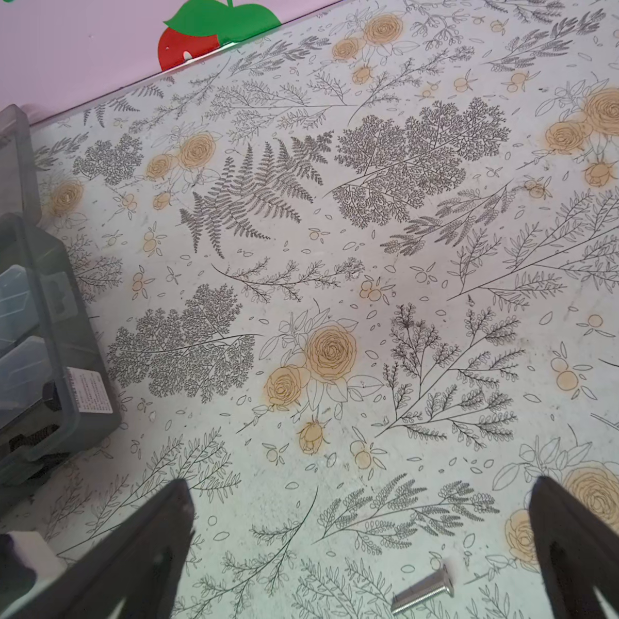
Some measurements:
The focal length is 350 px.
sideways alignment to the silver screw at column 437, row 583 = Right: 4 cm.
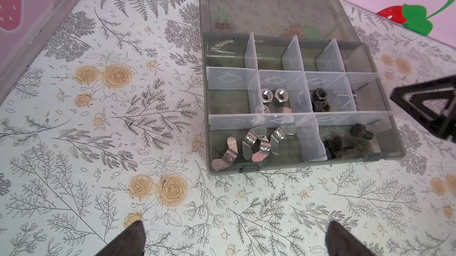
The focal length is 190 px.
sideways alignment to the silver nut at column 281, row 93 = Right: 7 cm.
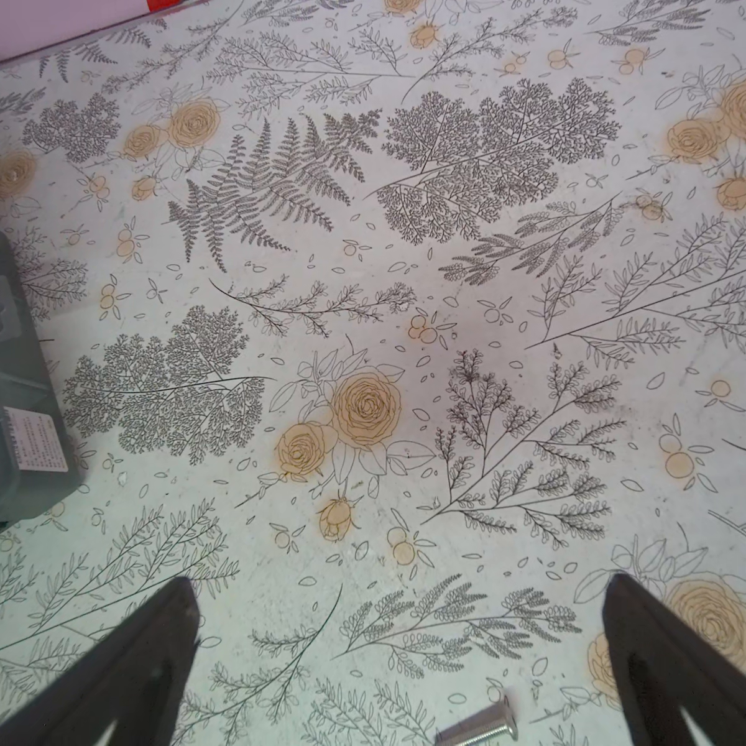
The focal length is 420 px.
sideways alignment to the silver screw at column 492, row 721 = Right: 4 cm.
